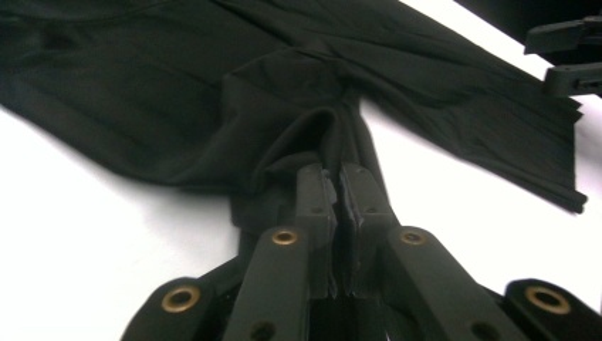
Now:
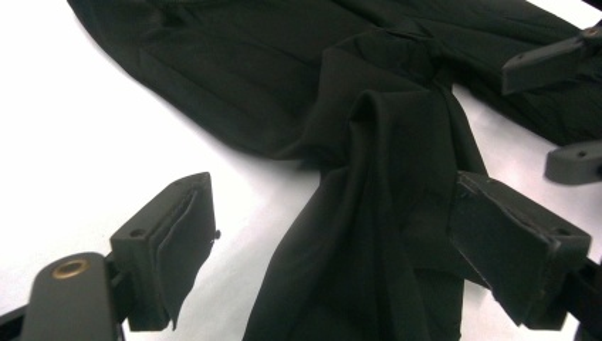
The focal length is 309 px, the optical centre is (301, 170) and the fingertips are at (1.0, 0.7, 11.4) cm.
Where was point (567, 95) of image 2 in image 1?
[463, 108]
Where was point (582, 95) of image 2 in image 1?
[476, 107]
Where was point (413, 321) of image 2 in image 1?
out of view
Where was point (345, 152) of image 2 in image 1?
[250, 180]
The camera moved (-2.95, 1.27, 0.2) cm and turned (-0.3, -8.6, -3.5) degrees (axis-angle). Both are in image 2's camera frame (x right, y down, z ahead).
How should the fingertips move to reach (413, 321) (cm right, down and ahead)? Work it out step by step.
In image 1: out of view, so can't triangulate
Estimated depth ≈ 11.2 cm
Right of the camera = (x - centre x) × depth / focal length = (413 - 301) × 11.2 / 309 = 4.1 cm
Down from the camera = (y - centre y) × depth / focal length = (321 - 170) × 11.2 / 309 = 5.5 cm
Offset = (right, down, depth) - fingertips = (4.1, 5.5, 11.2) - (1.0, 0.7, 11.4) = (3.1, 4.8, -0.2) cm
Would the fingertips close on that exact spot? no
